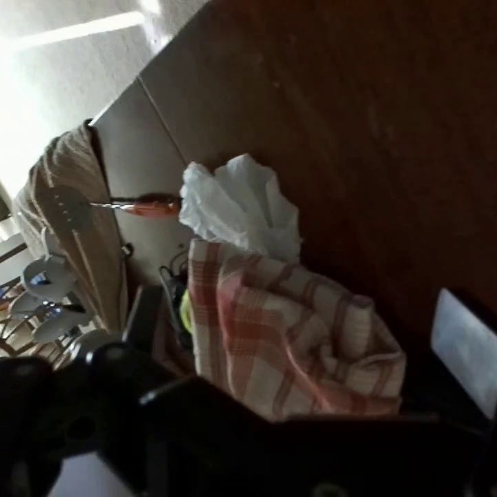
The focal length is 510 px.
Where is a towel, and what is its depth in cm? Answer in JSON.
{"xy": [297, 349], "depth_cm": 34.6}
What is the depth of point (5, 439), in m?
0.088
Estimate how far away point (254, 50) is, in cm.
33.3
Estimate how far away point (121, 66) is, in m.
2.046
